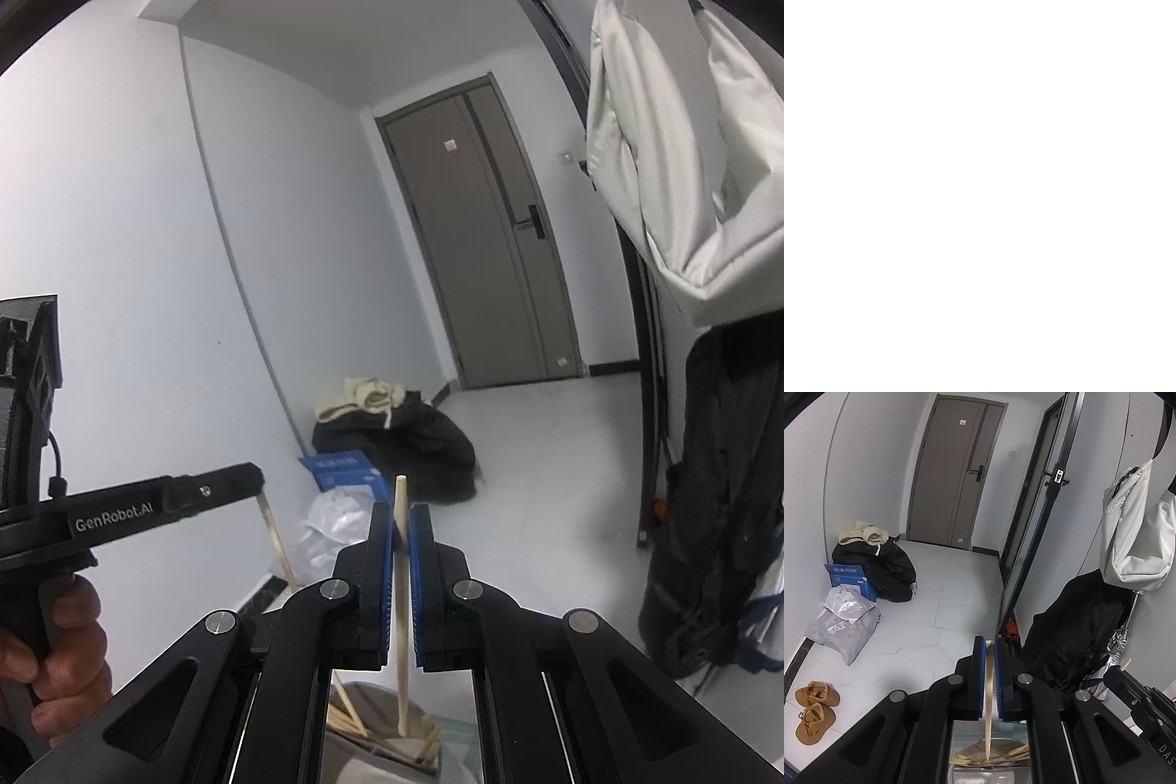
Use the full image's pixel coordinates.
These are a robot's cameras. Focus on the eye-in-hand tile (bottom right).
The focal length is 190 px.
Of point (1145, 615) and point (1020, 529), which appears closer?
point (1145, 615)

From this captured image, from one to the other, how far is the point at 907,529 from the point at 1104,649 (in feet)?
7.97

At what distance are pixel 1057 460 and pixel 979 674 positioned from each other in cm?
89.7

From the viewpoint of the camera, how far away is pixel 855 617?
85.8 cm

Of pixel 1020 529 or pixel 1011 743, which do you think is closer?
pixel 1011 743

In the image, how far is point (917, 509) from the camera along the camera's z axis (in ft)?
6.98

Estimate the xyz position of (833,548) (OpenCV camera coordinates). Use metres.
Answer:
(-0.943, -0.265, 0.908)

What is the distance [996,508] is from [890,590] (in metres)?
1.61

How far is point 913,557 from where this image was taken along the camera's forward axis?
1922 millimetres

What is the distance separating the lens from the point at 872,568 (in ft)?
3.13

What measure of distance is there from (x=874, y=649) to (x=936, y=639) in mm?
383

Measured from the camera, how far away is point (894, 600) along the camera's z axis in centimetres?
124.8

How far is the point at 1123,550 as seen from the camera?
0.28 meters

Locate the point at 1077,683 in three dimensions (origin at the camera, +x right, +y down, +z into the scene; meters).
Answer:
(0.268, 0.262, 0.414)

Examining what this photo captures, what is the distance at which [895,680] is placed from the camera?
30.32 inches

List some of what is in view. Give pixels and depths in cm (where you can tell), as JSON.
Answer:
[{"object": "blue box", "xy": [849, 579], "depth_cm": 94.3}, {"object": "pale wooden chopstick", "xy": [988, 709]}, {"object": "white bag", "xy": [1139, 527], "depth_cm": 26.5}, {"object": "grey door", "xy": [955, 470], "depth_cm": 188.4}, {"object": "black coat", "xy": [1073, 633], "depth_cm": 39.0}, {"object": "metal bowl", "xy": [988, 775]}]

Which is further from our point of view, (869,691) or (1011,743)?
(869,691)

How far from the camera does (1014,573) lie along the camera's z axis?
130.8 centimetres
